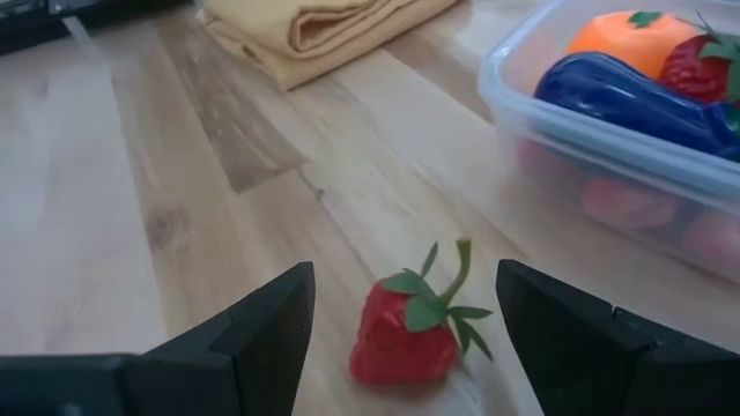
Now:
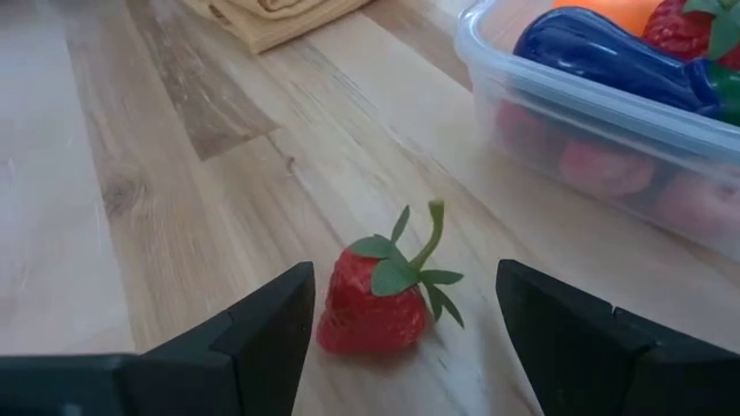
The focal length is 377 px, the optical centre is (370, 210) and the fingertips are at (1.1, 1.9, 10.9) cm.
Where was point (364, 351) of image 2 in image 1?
[396, 383]
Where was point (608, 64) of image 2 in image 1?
[626, 106]
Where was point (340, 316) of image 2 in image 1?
[373, 348]
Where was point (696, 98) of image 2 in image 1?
[716, 139]
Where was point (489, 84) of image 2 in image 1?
[510, 124]
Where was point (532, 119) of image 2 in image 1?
[553, 156]
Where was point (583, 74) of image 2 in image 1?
[601, 116]
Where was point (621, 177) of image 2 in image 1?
[644, 213]
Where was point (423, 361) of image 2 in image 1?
[453, 393]
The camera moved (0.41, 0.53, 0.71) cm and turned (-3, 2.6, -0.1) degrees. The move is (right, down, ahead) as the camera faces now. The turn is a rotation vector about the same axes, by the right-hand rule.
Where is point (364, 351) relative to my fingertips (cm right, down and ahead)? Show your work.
Same point in image 1: (396, 383)
Lens distortion: small, but the parallax is too slight for a reliable depth
Depth by eye ≈ 11.1 cm
Right of the camera = (x − centre x) × depth ÷ focal length = (364 − 370) × 11.1 ÷ 377 = -0.2 cm
Down from the camera = (y − centre y) × depth ÷ focal length = (351 − 210) × 11.1 ÷ 377 = 4.2 cm
Offset = (right, down, depth) − fingertips = (-0.2, 4.2, 11.1) − (1.1, 1.9, 10.9) = (-1.3, 2.3, 0.2) cm
Between the fingers? no
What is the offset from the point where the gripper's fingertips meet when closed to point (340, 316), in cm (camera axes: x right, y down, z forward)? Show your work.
Same point in image 1: (373, 348)
Lens distortion: small
Corrected for the turn = (373, 348) rotated by (3, -2.6, 0.1) degrees = (356, 326)
Parallax in x = 356 − 340 = 16 px
Pixels from centre = 356 − 370 = -14 px
Depth = (focal length × move right − pixels from centre × move ahead) ÷ parallax = (377 × 0.41 − (-14) × 0.71) ÷ 16 = (154.57 − (-9.94)) ÷ 16 = 164.51 ÷ 16 = 10.3 cm
Right of the camera = (x − centre x) × depth ÷ focal length = (340 − 370) × 10.3 ÷ 377 = -0.8 cm
Down from the camera = (y − centre y) × depth ÷ focal length = (316 − 210) × 10.3 ÷ 377 = 2.9 cm
Offset = (right, down, depth) − fingertips = (-0.8, 2.9, 10.3) − (1.1, 1.9, 10.9) = (-1.9, 1.0, -0.6) cm
Between the fingers? yes
